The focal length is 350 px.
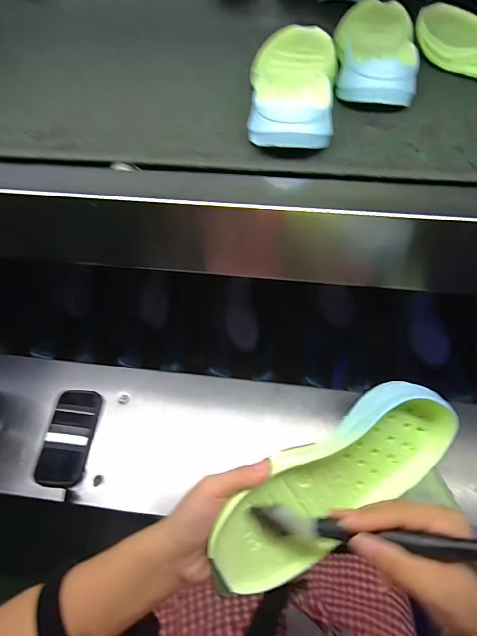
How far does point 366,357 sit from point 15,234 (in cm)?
78.1

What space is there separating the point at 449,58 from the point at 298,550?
1.830 ft

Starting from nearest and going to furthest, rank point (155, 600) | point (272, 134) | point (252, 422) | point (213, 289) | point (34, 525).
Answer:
point (155, 600), point (272, 134), point (252, 422), point (213, 289), point (34, 525)

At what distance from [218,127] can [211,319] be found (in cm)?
46.8

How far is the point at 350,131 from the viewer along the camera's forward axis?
14.26 inches

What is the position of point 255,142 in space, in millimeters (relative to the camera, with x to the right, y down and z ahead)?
(17, -171, 344)

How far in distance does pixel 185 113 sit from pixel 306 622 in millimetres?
620

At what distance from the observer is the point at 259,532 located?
0.964ft

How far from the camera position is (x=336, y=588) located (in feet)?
1.71

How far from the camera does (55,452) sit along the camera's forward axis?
0.59 meters

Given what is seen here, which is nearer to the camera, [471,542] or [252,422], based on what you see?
[471,542]

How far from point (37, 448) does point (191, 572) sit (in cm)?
45.0

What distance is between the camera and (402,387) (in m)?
0.32

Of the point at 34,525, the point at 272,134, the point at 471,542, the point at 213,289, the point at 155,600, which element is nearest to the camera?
the point at 471,542

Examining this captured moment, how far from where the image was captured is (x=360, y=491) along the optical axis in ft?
1.04

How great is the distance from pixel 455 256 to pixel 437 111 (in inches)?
13.67

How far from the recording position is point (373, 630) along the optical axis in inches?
18.34

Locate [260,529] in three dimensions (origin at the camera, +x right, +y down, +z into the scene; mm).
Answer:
(19, 176, 294)

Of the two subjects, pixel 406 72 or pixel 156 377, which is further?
pixel 156 377

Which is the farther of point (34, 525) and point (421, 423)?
point (34, 525)

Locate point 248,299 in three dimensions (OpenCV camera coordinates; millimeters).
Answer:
(22, -40, 776)

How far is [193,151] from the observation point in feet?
1.16

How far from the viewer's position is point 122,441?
0.62 metres
